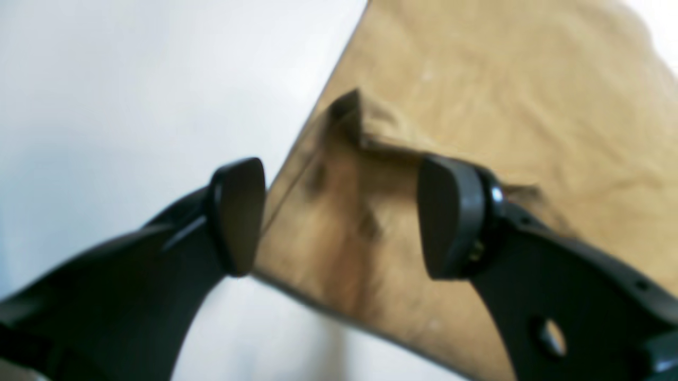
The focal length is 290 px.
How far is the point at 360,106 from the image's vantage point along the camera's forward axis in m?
0.149

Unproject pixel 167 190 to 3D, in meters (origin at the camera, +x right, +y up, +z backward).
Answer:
(-0.087, 0.002, -0.141)

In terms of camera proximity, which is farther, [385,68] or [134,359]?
[385,68]

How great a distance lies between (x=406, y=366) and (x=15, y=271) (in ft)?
0.638

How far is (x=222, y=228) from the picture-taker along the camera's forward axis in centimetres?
7.8

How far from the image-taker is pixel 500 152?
17.2 centimetres

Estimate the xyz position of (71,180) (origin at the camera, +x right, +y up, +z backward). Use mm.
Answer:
(-130, 6, -135)

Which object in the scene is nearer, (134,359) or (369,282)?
(134,359)

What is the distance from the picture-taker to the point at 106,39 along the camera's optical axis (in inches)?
5.59

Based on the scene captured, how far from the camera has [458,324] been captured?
160 millimetres

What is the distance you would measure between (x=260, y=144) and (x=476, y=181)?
0.110 metres

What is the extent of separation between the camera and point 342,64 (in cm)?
16.0

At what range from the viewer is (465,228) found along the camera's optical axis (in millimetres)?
76

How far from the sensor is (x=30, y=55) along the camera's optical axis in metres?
0.136

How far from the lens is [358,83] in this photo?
0.525 ft

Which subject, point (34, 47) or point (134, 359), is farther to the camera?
point (34, 47)

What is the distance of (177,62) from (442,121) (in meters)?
0.146

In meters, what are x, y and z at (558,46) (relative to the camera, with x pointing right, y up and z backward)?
(0.138, 0.095, -0.184)

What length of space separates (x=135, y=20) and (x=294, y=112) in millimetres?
92

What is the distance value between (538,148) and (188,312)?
0.198 meters
